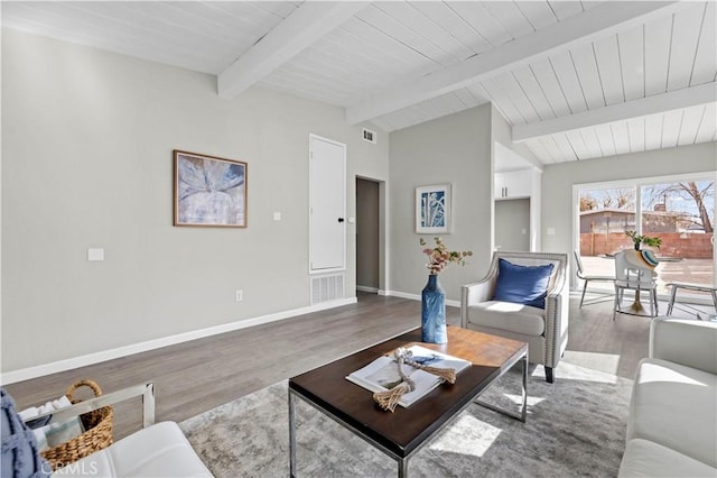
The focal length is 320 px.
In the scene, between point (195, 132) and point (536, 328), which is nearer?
point (536, 328)

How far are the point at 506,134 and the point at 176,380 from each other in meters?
5.29

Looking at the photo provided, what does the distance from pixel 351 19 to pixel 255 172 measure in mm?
1926

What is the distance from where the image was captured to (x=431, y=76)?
377 cm

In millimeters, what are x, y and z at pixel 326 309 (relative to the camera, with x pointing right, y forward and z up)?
(-463, 4660, -1015)

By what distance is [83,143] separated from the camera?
9.02 feet

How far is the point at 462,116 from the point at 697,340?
3.94 meters

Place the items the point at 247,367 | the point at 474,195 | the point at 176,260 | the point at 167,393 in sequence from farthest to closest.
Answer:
the point at 474,195 > the point at 176,260 > the point at 247,367 > the point at 167,393

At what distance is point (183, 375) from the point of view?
8.20 ft

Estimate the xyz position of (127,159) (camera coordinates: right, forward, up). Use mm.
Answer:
(-2137, 2971, 730)

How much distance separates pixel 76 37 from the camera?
8.74 feet

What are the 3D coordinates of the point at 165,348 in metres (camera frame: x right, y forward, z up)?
(-1.87, 3.11, -1.06)

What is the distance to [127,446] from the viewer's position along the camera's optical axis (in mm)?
1038

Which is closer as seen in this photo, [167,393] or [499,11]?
[167,393]

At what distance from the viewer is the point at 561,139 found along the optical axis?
17.9ft

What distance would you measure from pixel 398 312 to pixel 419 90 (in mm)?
2889

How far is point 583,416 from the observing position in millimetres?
1883

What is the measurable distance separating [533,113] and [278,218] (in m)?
4.00

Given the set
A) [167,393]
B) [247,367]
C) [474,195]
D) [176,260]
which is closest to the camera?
[167,393]

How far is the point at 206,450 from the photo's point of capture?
5.32 ft

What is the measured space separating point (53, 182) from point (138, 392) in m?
2.37

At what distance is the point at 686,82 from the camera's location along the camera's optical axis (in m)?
3.65

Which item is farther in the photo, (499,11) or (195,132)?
(195,132)
